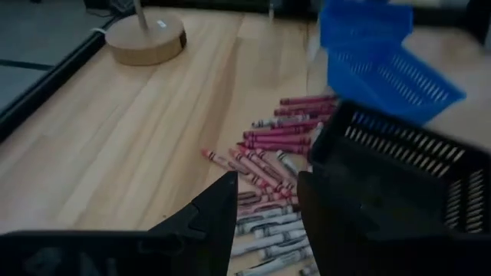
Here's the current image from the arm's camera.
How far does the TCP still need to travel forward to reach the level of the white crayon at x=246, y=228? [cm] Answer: 10.3 centimeters
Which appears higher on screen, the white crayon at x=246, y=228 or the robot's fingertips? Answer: the robot's fingertips
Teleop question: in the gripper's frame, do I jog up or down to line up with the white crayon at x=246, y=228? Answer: down
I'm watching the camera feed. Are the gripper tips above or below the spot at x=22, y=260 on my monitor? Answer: above
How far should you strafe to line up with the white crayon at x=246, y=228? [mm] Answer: left by 11 millimeters
